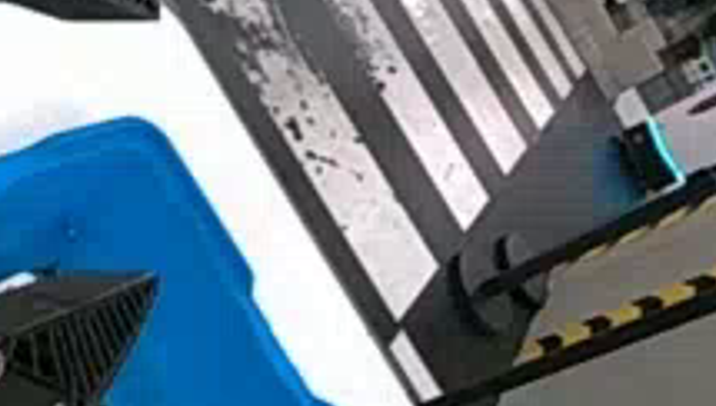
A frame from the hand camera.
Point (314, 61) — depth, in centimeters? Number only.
238
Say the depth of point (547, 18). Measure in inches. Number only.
231
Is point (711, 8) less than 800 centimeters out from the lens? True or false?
False
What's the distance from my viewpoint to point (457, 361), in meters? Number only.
2.30
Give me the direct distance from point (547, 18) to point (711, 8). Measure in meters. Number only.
6.92
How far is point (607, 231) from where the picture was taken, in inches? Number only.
92
